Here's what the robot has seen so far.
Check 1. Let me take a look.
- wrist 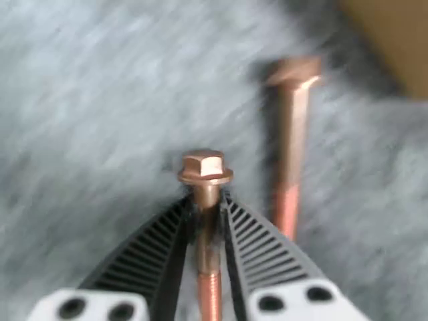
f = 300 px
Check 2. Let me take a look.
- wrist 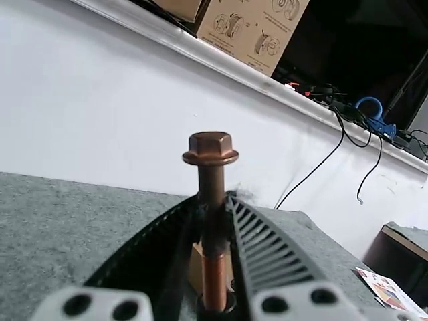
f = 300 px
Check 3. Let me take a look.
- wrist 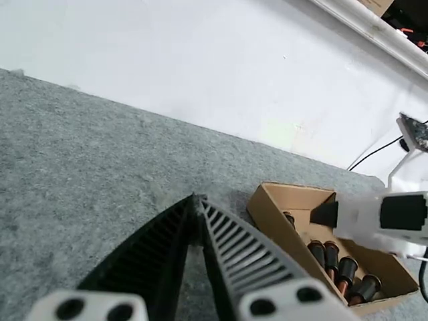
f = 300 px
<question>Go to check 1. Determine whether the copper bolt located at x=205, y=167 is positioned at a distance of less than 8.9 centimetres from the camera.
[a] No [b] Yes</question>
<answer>[a] No</answer>
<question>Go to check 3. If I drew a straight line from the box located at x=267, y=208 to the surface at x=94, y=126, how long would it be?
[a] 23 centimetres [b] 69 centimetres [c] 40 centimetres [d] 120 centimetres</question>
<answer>[a] 23 centimetres</answer>
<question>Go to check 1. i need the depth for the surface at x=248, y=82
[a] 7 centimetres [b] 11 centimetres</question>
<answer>[b] 11 centimetres</answer>
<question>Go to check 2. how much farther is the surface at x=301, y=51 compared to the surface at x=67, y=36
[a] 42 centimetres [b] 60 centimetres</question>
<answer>[a] 42 centimetres</answer>
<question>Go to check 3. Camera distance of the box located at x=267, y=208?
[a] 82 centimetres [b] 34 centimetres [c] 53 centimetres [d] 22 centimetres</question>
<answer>[b] 34 centimetres</answer>
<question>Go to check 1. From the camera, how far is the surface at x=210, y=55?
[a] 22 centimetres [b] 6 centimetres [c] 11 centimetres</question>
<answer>[c] 11 centimetres</answer>
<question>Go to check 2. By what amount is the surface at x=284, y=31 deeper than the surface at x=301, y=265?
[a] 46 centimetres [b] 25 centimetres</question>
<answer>[a] 46 centimetres</answer>
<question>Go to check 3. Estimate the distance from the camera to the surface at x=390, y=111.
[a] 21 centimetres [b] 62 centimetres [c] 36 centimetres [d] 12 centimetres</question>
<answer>[b] 62 centimetres</answer>
